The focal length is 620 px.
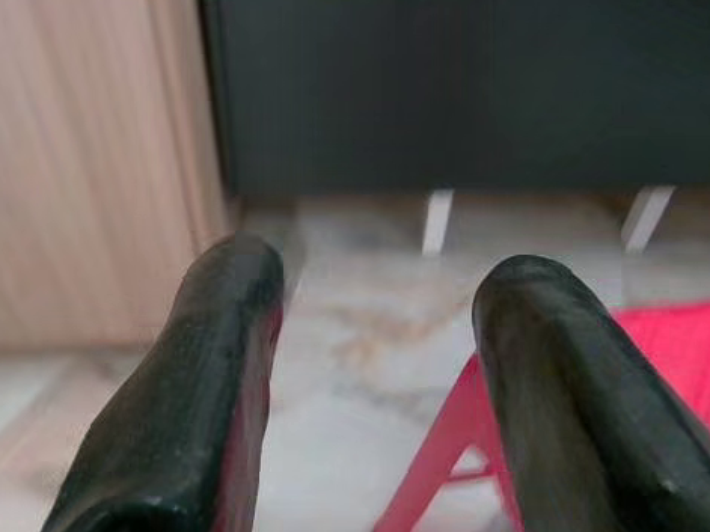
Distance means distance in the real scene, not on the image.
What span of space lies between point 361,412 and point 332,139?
39.8cm

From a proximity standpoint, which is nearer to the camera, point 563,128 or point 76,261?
point 76,261

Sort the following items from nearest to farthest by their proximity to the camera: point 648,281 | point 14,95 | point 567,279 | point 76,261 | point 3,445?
point 567,279
point 14,95
point 76,261
point 3,445
point 648,281

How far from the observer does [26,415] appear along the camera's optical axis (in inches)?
34.55

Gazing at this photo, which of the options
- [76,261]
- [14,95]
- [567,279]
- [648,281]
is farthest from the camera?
[648,281]

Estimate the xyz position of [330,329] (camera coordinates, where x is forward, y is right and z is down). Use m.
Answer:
(1.022, -0.040, 0.104)

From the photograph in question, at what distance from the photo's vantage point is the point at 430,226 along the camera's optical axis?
111.4 cm

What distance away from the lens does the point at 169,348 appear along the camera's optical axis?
0.069 m

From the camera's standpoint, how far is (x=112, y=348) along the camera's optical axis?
3.063ft

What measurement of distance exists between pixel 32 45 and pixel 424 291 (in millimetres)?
723

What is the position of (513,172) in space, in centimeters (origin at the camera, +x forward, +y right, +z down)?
(93.4, 23.8, -14.1)

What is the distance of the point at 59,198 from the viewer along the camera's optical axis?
689mm

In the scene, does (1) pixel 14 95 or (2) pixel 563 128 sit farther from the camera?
(2) pixel 563 128

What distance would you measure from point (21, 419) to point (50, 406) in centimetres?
4.1

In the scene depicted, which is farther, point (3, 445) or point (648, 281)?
point (648, 281)

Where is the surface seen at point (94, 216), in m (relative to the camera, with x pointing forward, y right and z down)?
(0.714, -0.305, -0.058)

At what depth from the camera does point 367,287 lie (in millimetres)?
1094

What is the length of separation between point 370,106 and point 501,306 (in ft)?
2.550

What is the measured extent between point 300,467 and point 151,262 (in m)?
0.341

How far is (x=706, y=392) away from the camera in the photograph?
0.438 metres

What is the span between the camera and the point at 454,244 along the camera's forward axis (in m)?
1.186

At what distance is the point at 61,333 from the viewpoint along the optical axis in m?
0.856

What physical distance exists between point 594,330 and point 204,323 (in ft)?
0.154
